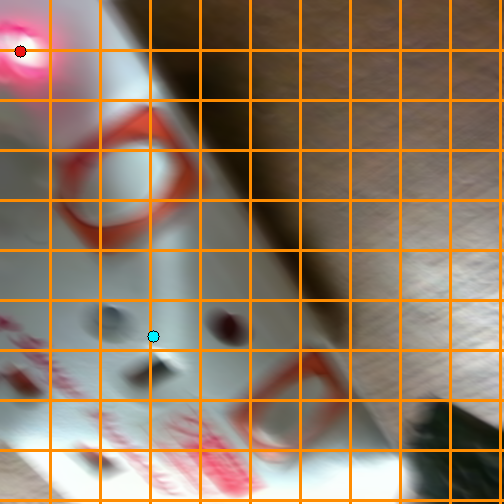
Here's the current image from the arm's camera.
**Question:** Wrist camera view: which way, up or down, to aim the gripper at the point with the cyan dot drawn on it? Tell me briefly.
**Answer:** Up, in the camera frame.

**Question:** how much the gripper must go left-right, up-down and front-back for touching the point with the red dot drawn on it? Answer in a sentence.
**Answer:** The point with the red dot drawn on it is 1 inch left, 3 inches up and 0 inches back.

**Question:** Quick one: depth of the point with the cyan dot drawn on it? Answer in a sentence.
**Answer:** I'd estimate 3 inches.

